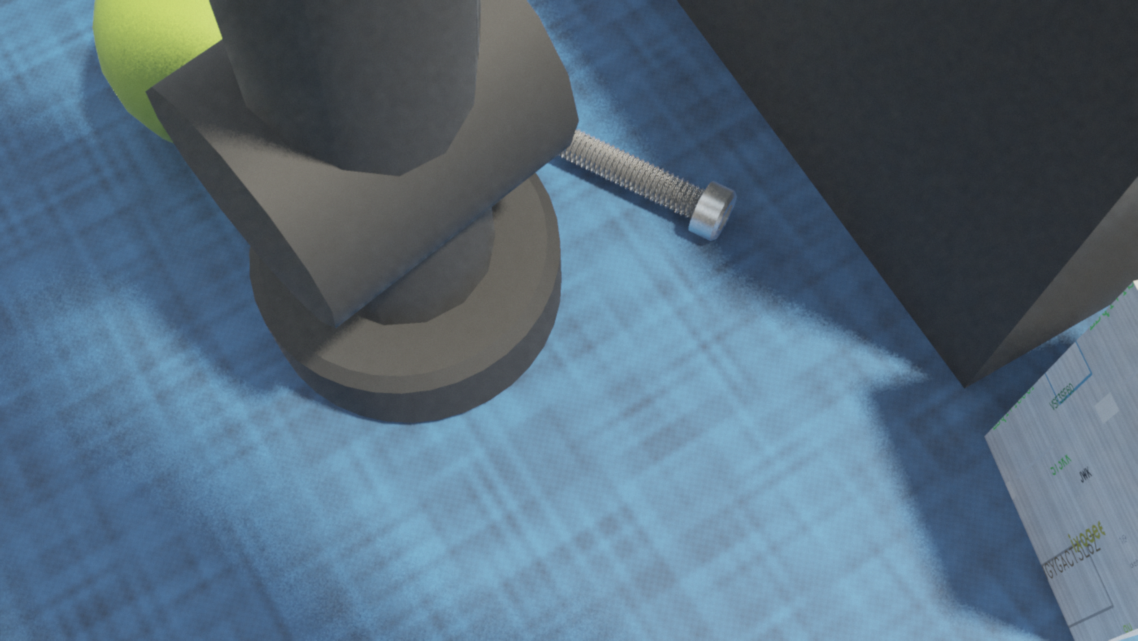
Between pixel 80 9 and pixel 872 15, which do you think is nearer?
pixel 872 15

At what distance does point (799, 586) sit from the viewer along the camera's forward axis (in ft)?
1.223

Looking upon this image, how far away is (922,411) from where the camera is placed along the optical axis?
39.5cm

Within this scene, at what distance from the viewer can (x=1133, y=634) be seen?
0.358 meters

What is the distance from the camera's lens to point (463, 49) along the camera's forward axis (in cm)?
26.0

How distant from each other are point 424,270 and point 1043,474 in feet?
0.618

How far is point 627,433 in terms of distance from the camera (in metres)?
0.393

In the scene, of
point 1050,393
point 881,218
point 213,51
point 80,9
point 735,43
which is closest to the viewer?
point 213,51

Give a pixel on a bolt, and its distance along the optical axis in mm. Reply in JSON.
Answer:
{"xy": [655, 184], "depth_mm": 413}

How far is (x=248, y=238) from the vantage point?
0.336 meters

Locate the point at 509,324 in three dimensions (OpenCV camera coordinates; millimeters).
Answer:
(-18, 1, 370)

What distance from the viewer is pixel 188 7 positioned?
14.66 inches

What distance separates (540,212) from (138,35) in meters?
0.135

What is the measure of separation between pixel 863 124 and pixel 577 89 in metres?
0.114

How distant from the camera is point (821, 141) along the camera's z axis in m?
0.407

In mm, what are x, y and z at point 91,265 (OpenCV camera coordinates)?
(-163, -19, 419)

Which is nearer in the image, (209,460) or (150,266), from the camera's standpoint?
(209,460)

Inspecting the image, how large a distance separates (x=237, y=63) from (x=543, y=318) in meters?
0.150
